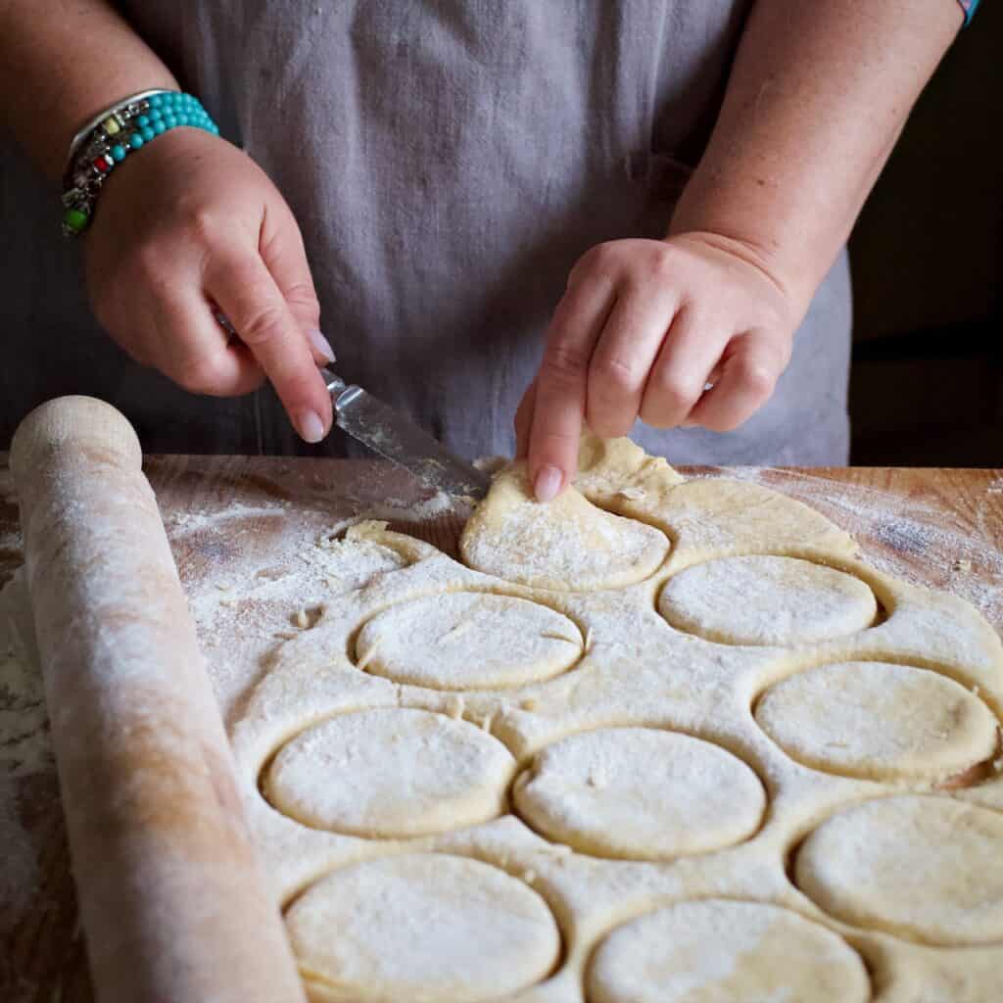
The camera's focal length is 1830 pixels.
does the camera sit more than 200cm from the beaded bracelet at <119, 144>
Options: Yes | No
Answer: No
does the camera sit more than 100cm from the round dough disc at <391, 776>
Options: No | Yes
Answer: No
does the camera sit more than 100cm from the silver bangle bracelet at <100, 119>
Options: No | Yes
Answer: No
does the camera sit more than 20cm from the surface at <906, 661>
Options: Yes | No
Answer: Yes
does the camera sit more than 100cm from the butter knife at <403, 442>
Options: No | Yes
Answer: No
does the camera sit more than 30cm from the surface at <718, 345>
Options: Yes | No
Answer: Yes
